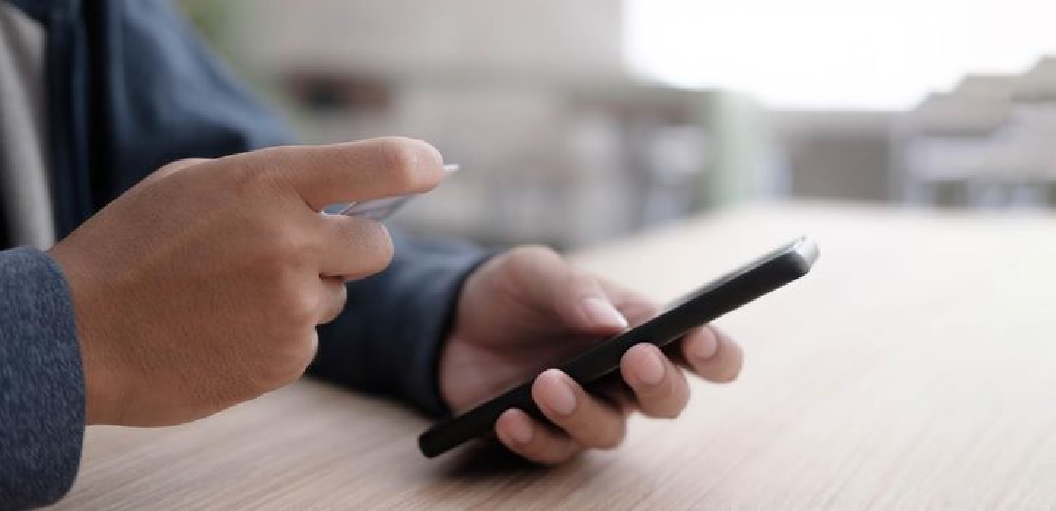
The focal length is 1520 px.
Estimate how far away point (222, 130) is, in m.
0.67
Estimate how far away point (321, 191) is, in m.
0.46
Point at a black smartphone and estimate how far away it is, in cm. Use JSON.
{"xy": [646, 332], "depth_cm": 50.1}
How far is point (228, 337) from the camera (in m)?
0.46
